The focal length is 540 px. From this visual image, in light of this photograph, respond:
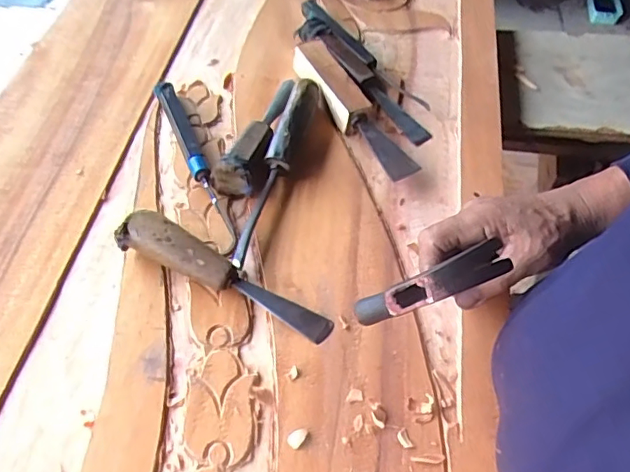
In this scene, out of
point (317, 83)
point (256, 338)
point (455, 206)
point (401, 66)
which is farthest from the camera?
point (401, 66)

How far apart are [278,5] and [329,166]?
29.9 cm

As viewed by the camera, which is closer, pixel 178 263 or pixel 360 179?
pixel 178 263

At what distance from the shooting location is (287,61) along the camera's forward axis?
674 millimetres

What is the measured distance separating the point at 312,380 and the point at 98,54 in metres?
0.484

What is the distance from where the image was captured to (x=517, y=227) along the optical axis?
416 mm

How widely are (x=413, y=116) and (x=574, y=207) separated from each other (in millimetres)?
243

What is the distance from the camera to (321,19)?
67.1cm

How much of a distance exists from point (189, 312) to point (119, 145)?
22.9cm

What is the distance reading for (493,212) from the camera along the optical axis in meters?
0.425

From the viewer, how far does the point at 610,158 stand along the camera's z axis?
75.4 cm

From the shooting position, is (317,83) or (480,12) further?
(480,12)

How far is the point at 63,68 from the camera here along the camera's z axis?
642 mm

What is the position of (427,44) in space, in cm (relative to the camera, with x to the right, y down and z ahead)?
(14.4, -24.5, 69.1)

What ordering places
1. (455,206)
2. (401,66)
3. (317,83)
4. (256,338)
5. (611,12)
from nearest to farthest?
(256,338), (455,206), (317,83), (401,66), (611,12)

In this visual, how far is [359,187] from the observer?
0.560m

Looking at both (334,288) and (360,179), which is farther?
(360,179)

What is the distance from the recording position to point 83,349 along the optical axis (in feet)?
1.477

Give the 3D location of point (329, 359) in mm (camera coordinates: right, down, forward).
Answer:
(12, 104, 449)

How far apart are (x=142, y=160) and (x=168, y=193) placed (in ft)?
0.176

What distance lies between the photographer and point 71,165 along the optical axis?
1.843ft

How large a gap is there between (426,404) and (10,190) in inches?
17.87

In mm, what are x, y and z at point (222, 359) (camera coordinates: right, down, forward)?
(-78, 104, 449)
